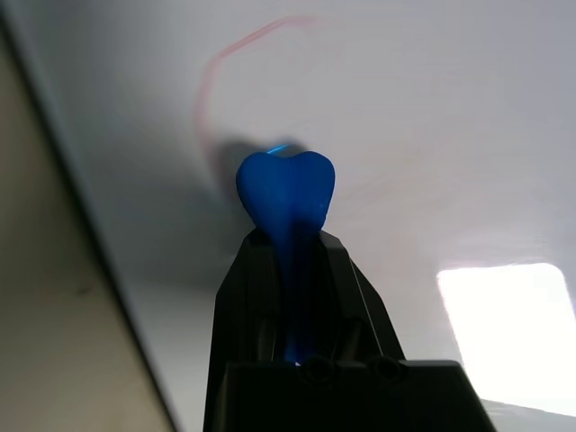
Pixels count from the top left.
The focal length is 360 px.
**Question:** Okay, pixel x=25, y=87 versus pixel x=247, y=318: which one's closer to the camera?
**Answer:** That would be pixel x=247, y=318.

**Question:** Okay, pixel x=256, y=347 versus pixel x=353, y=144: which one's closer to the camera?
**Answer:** That would be pixel x=256, y=347.

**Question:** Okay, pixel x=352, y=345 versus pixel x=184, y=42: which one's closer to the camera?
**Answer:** That would be pixel x=352, y=345.

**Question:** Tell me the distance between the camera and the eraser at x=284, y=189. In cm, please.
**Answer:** I'd estimate 12.5 cm.

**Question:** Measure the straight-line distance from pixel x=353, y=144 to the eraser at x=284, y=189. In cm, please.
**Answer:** Estimated: 3.9 cm.

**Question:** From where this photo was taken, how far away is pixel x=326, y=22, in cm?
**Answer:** I'd estimate 13.1 cm.

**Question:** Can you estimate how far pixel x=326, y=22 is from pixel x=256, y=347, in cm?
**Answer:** About 11.6 cm, straight-line.

